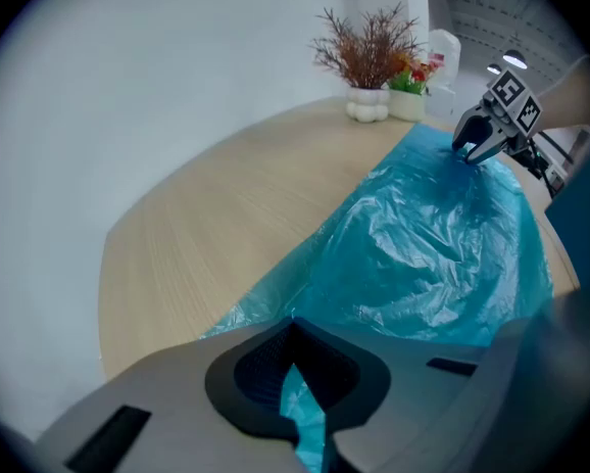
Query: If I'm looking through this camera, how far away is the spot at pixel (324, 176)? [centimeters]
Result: 21.2
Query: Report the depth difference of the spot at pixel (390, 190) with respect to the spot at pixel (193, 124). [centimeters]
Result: -16.9
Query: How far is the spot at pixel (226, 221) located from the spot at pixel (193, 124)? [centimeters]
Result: 38.3
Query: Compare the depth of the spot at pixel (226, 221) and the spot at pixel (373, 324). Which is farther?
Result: spot at pixel (226, 221)
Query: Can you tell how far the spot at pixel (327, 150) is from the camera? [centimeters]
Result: 25.4
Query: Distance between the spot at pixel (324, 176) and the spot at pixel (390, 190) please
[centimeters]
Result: 9.2
